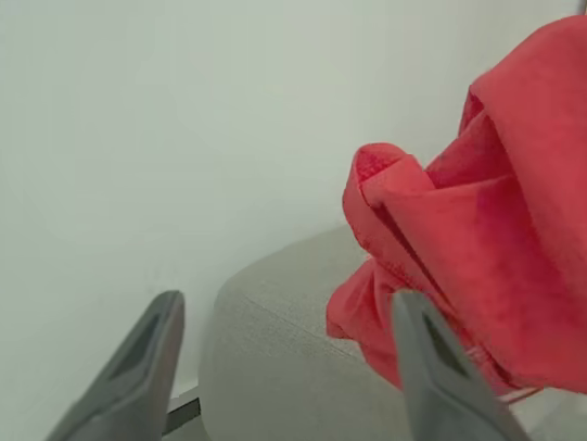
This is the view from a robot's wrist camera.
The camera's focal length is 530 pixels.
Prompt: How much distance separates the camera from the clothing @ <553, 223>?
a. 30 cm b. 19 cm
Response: b

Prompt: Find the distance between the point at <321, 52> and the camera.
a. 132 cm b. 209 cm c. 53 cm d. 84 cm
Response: d

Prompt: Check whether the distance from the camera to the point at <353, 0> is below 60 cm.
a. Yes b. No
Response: b

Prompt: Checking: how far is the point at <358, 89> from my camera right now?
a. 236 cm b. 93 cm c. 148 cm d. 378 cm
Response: b

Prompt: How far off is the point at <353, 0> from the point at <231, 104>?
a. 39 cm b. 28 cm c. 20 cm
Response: b

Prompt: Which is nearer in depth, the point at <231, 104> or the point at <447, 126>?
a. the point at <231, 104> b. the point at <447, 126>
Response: a

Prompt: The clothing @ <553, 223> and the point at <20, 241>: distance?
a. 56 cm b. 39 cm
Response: a

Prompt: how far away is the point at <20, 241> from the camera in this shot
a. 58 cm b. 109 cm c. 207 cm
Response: a

